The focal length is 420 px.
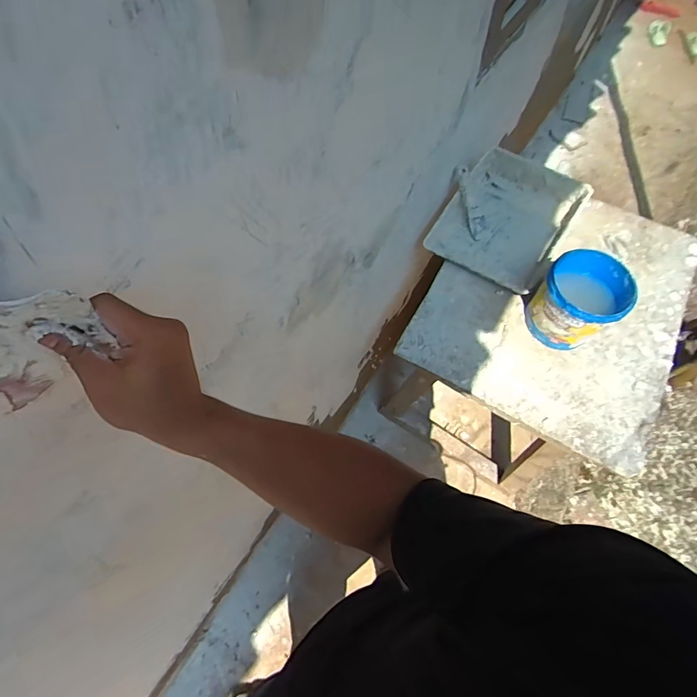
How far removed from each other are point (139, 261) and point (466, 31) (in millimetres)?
694

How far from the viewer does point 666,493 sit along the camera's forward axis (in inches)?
57.02

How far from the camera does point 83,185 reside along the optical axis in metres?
0.28

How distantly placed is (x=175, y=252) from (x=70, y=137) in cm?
13.4

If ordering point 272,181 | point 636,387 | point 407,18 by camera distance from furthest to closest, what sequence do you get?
point 636,387, point 407,18, point 272,181

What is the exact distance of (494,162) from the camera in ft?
3.71

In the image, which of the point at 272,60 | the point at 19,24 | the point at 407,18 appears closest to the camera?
the point at 19,24

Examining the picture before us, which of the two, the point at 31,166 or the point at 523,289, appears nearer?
the point at 31,166

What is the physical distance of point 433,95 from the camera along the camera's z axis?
0.73m

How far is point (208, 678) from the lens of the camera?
109.6 cm

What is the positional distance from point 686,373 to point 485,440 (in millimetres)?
960

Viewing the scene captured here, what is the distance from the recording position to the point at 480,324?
976mm

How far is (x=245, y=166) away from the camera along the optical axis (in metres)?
0.40

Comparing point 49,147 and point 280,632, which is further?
point 280,632

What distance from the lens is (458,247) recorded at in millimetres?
1076

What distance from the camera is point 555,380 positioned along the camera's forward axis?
0.92 m

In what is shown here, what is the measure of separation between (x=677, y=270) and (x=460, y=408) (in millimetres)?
714

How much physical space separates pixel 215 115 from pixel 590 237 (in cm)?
103.0

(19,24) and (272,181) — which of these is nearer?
(19,24)

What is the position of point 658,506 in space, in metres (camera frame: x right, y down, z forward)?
(1.047, 0.533, 1.428)

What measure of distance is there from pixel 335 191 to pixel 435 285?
1.637 ft

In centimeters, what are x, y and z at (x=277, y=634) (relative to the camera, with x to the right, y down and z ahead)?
(-19.4, 78.4, 115.7)

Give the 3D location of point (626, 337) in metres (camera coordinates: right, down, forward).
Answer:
(0.655, -0.025, 0.998)
